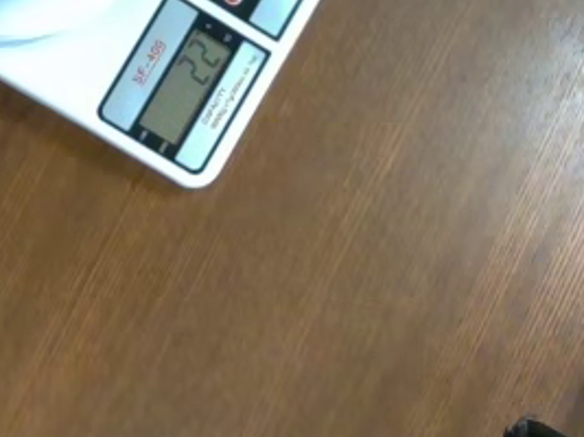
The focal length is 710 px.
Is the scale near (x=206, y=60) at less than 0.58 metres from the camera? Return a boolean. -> True
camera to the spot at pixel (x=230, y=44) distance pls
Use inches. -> 12.9 inches
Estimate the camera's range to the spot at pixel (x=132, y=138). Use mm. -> 316 millimetres
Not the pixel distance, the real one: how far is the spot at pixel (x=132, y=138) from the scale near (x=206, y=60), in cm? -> 5.0 centimetres
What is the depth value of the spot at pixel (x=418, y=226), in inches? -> 14.0 inches
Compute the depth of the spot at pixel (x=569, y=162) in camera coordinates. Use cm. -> 37.0 centimetres
